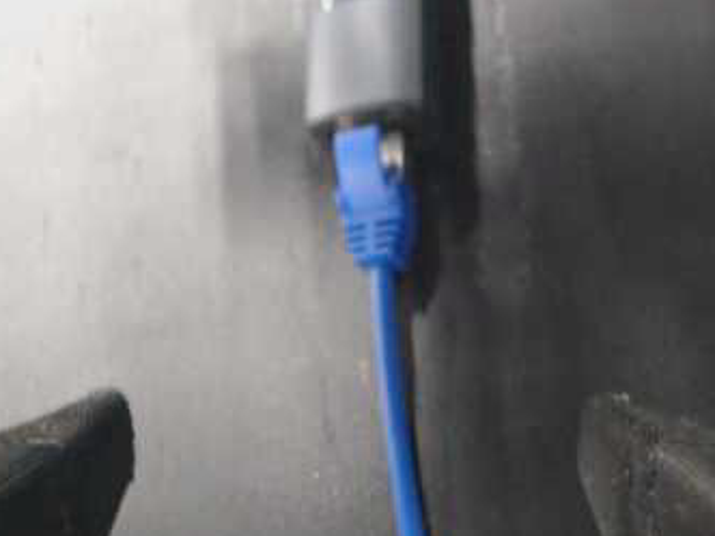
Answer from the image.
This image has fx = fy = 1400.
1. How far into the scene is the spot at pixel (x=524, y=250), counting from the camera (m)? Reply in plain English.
The distance from the camera to the spot at pixel (x=524, y=250) comes out to 0.253 m.
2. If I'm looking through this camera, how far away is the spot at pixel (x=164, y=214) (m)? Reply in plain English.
The depth at the spot at pixel (x=164, y=214) is 0.271 m.
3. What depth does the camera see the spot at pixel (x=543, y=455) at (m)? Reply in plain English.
From the lens, the spot at pixel (x=543, y=455) is about 0.236 m away.
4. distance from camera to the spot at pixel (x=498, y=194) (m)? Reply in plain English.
Looking through the camera, the spot at pixel (x=498, y=194) is about 0.259 m away.
